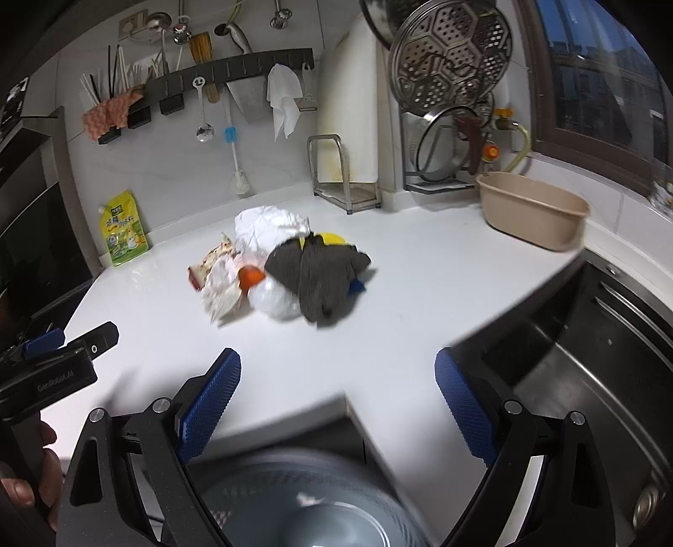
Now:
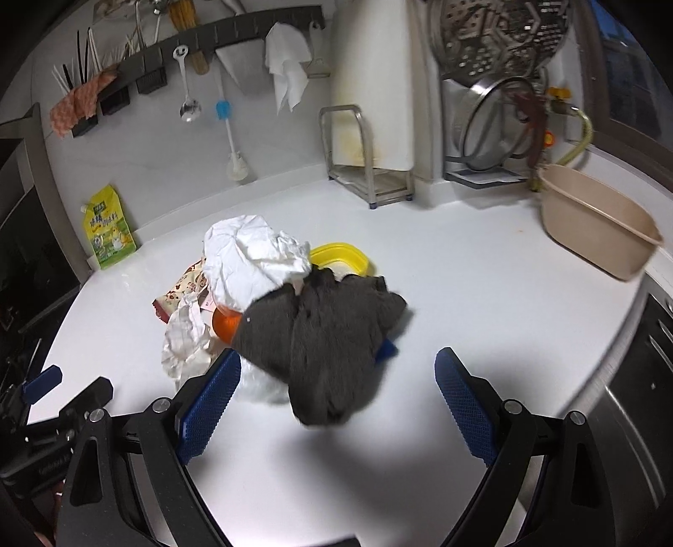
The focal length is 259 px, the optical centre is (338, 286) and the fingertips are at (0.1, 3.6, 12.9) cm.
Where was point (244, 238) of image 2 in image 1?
[267, 216]
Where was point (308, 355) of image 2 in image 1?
[310, 271]
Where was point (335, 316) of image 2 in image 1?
[325, 256]
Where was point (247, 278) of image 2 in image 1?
[273, 234]
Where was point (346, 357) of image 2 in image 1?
[332, 276]
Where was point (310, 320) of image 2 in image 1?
[310, 256]
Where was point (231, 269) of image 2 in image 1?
[261, 230]
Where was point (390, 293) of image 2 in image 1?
[359, 252]
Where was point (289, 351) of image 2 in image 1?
[299, 269]
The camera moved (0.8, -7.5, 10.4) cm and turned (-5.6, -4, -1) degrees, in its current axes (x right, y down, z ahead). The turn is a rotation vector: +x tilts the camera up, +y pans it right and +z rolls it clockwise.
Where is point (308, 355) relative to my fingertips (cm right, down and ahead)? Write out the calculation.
Same point in image 1: (310, 271)
Lens distortion: small
Corrected for the turn = (310, 271) rotated by (5.6, 4, 1) degrees = (328, 245)
Parallax in y = 245 - 355 = -110 px
Pixels from centre = 245 - 286 = -41 px
Depth = (focal length * move down - pixels from centre * move ahead) / parallax = (259 * (-7.5) - (-41) * 10.4) / (-110) = (-1942.5 - (-426.4)) / (-110) = -1516.1 / (-110) = 13.8 cm
Right of the camera ~ -1.6 cm
Down from the camera ~ 3.8 cm
From the fingertips = (right, down, depth) - fingertips = (-1.6, 3.8, 13.8) - (0.1, 3.6, 12.9) = (-1.7, 0.2, 0.9) cm
Would closing now pinch that exact spot? maybe
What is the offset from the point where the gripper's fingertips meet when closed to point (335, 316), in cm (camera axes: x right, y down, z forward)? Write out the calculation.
Same point in image 1: (325, 256)
Lens distortion: small
Corrected for the turn = (325, 256) rotated by (5.6, 4, 1) degrees = (344, 230)
Parallax in y = 230 - 316 = -86 px
Pixels from centre = 230 - 286 = -56 px
Depth = (focal length * move down - pixels from centre * move ahead) / parallax = (259 * (-7.5) - (-56) * 10.4) / (-86) = (-1942.5 - (-582.4)) / (-86) = -1360.1 / (-86) = 15.8 cm
Right of the camera = (x - centre x) * depth / focal length = (335 - 338) * 15.8 / 259 = -0.2 cm
Down from the camera = (y - centre y) * depth / focal length = (316 - 286) * 15.8 / 259 = 1.8 cm
From the fingertips = (right, down, depth) - fingertips = (-0.2, 1.8, 15.8) - (0.1, 3.6, 12.9) = (-0.3, -1.8, 2.9) cm
Would closing now pinch that exact spot? no
